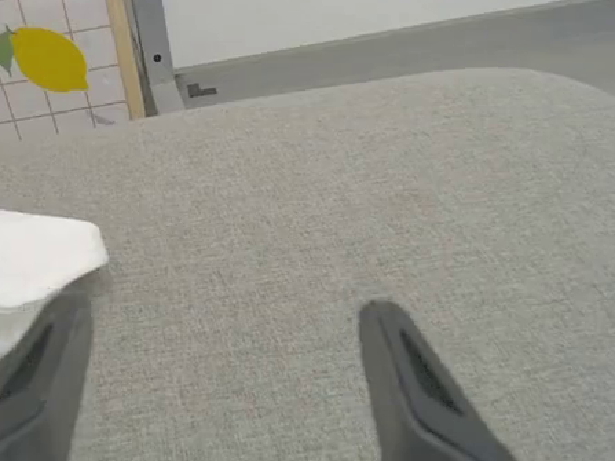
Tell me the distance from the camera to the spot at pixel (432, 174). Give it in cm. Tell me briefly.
It's 32.0cm away.
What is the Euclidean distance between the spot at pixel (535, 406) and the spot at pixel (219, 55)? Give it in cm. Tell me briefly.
roughly 87.1cm
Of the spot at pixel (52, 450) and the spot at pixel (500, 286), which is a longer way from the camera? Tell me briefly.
It would be the spot at pixel (500, 286).
